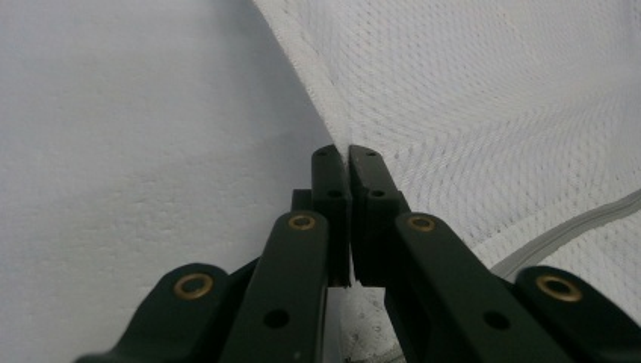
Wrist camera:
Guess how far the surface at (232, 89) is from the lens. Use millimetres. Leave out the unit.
131
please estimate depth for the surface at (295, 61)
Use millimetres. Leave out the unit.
135
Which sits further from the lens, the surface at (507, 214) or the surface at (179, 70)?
surface at (507, 214)
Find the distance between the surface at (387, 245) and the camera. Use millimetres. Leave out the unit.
80
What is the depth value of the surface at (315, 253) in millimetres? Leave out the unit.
65
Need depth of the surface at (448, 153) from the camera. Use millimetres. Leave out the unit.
154
